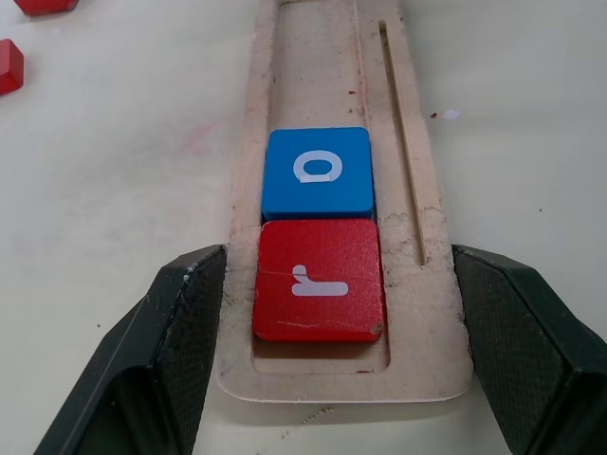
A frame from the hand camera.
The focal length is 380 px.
Could you check which is nearer to the camera, pixel (467, 295) or pixel (57, 217)? Pixel (467, 295).
Is pixel (99, 283) more than 6 cm from where the picture was taken? Yes.
Which is the more faraway one, pixel (414, 225) or pixel (375, 74)? Pixel (375, 74).
Give an estimate of the distance between pixel (467, 295) and pixel (57, 217). 12.5 cm.
From where this photo was taken, how far away is pixel (235, 208)? 10.8 cm.
How far does the camera sit from pixel (106, 290)? 10.4 cm.
